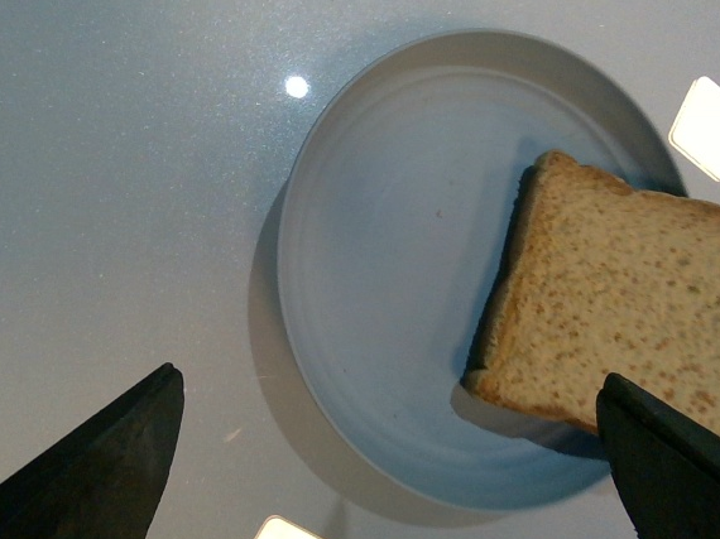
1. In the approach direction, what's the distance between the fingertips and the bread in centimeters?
Close to 9.9cm.
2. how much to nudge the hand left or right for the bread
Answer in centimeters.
Just about 10.7cm right.
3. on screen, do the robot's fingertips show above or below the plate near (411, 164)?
The robot's fingertips appear below the plate near (411, 164) in the photo.
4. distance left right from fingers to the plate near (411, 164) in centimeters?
Approximately 2.1cm right.
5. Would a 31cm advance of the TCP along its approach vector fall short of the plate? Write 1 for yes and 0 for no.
0
